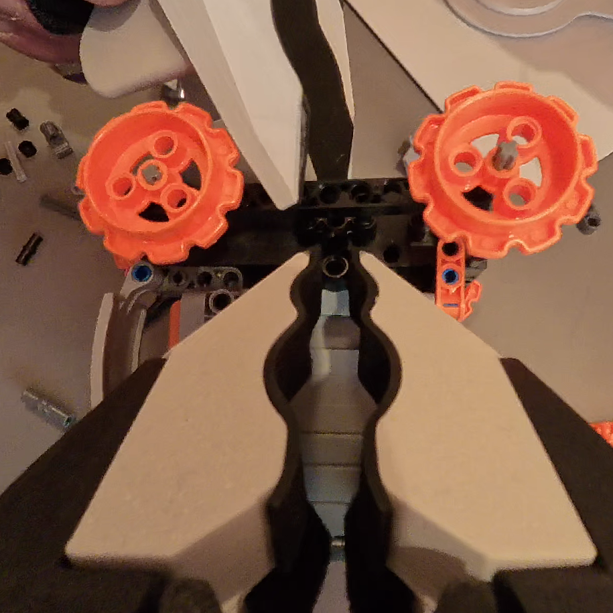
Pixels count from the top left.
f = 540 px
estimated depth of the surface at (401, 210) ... 14.3 centimetres.
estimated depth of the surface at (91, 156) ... 13.3 centimetres.
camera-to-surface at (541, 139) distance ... 12.0 centimetres.
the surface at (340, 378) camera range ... 13.9 centimetres.
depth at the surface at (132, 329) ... 15.9 centimetres.
